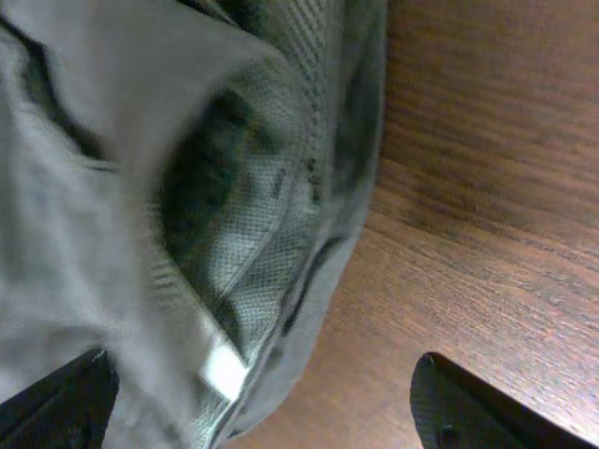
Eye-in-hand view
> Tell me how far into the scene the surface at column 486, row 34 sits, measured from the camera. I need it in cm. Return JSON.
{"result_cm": 12.4}
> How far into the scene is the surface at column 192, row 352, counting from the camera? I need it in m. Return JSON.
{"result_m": 0.130}
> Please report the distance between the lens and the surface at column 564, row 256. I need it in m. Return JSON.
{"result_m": 0.123}
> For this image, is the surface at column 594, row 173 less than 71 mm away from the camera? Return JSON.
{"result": false}
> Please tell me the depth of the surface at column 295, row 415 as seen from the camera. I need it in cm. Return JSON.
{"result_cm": 16.1}
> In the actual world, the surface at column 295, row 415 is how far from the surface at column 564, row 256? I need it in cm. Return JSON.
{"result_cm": 11.0}
